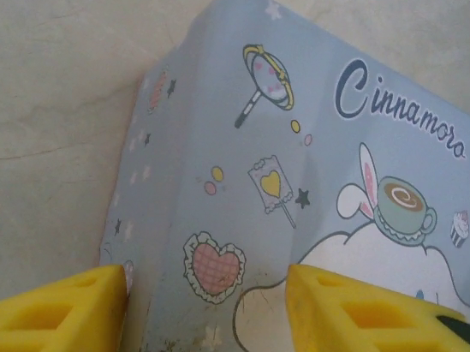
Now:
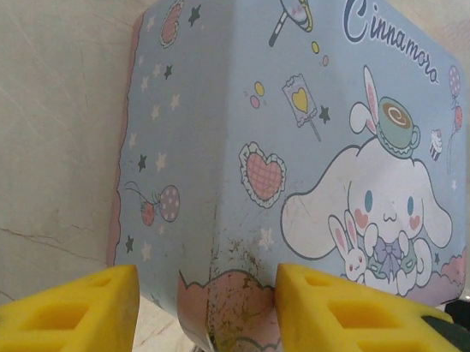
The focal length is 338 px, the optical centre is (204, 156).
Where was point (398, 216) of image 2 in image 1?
hidden
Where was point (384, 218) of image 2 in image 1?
hidden
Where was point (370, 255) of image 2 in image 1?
out of view
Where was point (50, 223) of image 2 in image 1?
out of view
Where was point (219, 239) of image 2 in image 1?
moved
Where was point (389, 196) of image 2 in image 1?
hidden
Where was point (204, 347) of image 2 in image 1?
out of view
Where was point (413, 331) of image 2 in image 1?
on the gripper
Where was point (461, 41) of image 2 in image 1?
out of view
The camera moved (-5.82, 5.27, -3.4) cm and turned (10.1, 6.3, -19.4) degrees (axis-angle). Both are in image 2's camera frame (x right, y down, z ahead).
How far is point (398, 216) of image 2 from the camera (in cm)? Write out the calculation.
Match in image 1: hidden, so can't triangulate
Depth ≈ 13.4 cm
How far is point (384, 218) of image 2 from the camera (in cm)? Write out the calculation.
Match in image 1: hidden, so can't triangulate
Depth ≈ 12.8 cm
